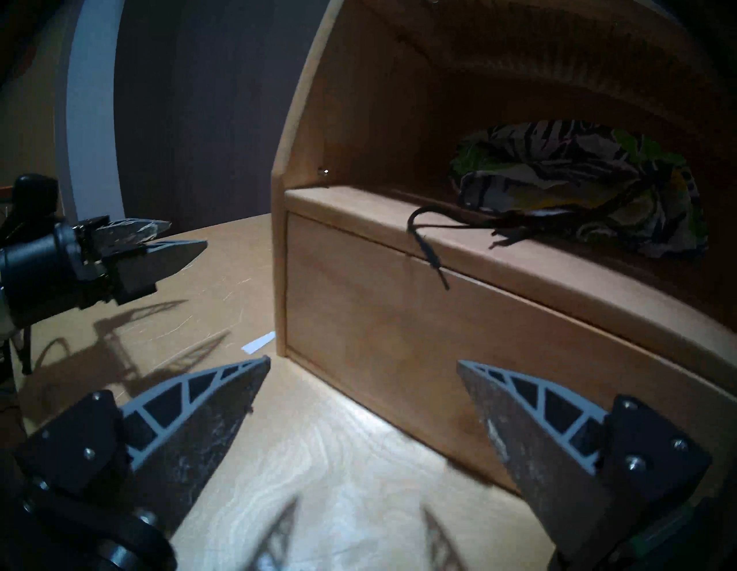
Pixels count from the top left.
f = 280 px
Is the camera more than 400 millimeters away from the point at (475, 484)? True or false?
False
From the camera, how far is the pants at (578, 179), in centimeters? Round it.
22 centimeters
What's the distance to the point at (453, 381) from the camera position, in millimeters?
187 millimeters
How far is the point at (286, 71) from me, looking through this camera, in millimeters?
1099 millimeters
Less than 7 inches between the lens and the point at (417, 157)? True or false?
False
